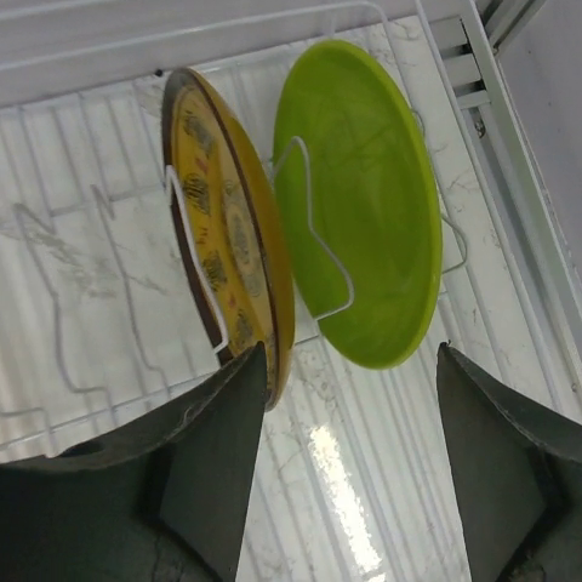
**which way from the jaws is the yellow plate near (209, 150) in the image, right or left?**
Left.

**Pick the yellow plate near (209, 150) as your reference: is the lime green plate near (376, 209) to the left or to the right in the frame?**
Right.

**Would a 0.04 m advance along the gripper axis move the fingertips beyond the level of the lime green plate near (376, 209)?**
No.

